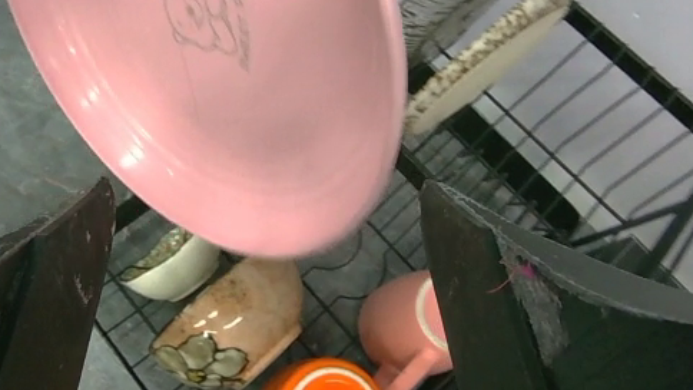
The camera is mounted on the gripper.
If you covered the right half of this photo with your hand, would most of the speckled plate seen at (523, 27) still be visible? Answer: no
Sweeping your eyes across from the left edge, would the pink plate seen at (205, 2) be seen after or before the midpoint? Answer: before
